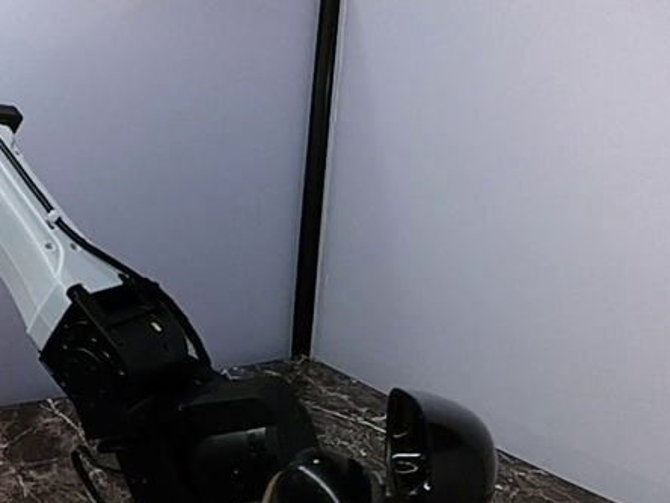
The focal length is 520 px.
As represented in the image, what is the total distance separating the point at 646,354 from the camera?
56.2 centimetres

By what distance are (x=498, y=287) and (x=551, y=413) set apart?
19.8cm

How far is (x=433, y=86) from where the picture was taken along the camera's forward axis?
81.7 cm

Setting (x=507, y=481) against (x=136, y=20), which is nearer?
(x=507, y=481)

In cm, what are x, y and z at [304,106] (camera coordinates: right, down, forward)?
(-6.1, -29.0, 100.8)

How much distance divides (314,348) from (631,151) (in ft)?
2.389

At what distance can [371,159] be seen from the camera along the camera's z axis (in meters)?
0.931

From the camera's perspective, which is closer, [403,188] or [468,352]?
[468,352]

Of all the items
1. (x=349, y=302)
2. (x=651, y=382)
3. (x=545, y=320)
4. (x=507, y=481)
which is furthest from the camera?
(x=349, y=302)

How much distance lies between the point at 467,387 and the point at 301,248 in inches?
17.85

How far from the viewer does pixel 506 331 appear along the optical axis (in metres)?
0.724

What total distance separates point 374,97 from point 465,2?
0.246m

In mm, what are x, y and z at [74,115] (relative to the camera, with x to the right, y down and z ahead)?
(-400, -216, 714)

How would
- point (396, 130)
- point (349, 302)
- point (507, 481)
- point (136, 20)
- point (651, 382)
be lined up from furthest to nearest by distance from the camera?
point (349, 302), point (396, 130), point (136, 20), point (507, 481), point (651, 382)

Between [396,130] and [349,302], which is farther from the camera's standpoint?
[349,302]

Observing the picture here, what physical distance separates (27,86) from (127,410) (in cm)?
62.2

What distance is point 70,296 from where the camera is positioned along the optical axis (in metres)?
0.265

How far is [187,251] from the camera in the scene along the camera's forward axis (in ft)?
2.927

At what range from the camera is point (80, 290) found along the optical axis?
270 millimetres

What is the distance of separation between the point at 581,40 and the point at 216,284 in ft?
2.418

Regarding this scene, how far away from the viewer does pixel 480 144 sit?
75.4 cm

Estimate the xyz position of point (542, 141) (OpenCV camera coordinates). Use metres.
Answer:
(0.290, -0.157, 0.676)

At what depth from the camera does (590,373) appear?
0.620 m
